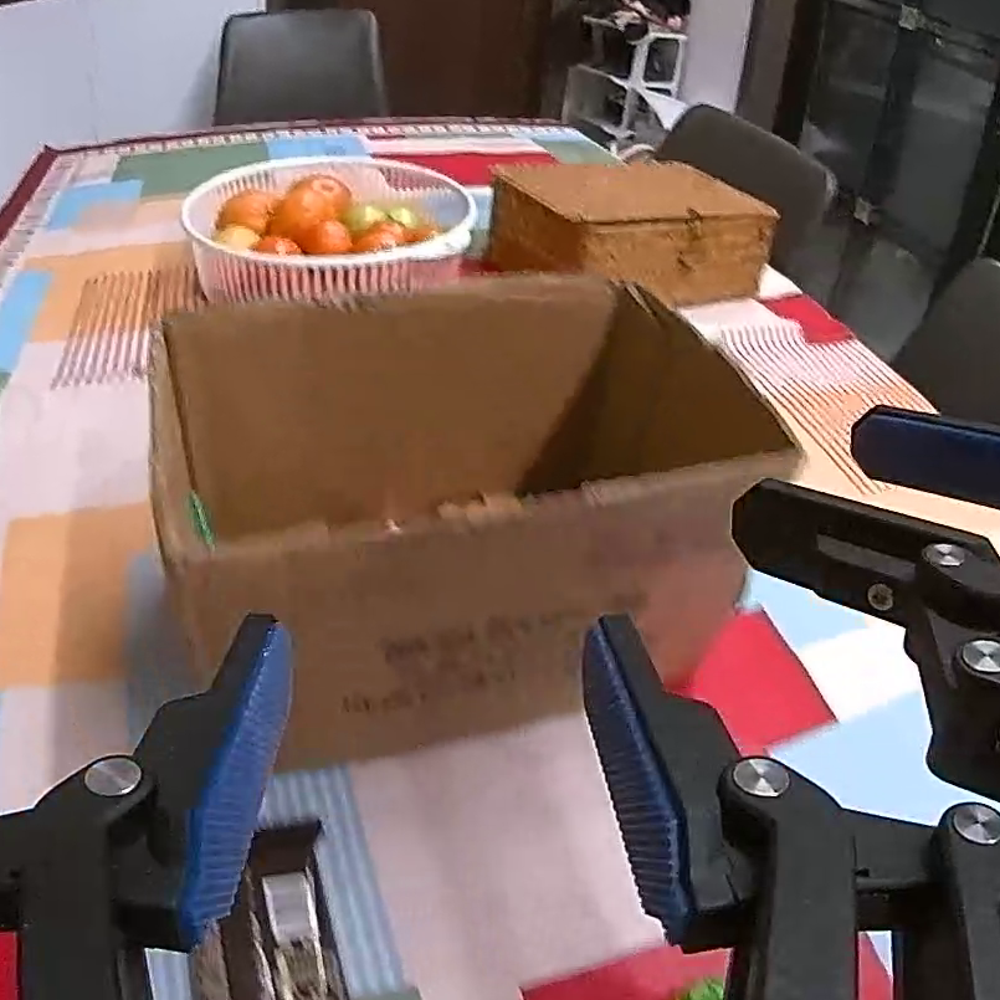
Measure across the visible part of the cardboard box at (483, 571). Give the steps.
Actual size ≈ 20.2 cm
Opposite edges: (456, 287), (499, 728)
Size in pixels = √((499 − 456)² + (728 − 287)²) = 443 px
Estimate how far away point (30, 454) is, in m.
0.469
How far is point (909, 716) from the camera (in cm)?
33.9
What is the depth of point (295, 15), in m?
1.565
